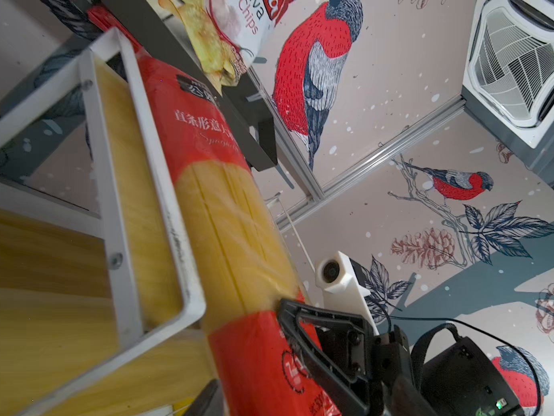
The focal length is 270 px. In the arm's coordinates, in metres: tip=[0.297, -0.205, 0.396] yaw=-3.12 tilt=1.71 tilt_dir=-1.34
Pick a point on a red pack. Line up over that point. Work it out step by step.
Red pack: pixel (231, 232)
Where the gripper would land: below the picture
Gap right in the picture: about -0.054 m
Gap up in the picture: about 0.086 m
Picture right, in the arm's axes = (cos(yaw), sin(yaw)) = (cos(-3.12), sin(-3.12)) = (-1.000, -0.022)
Picture up, in the arm's axes = (-sin(yaw), cos(yaw)) = (0.022, -1.000)
Move = gap right * picture right + gap up * picture up = -0.054 * (-1.000, -0.022) + 0.086 * (0.022, -1.000) = (0.056, -0.085) m
New position = tip + move = (0.297, -0.205) + (0.056, -0.085) = (0.353, -0.290) m
Length of the move = sqrt(0.056^2 + (-0.085)^2) = 0.102 m
Already lined up (within 0.02 m)? 0.102 >= 0.02, so no
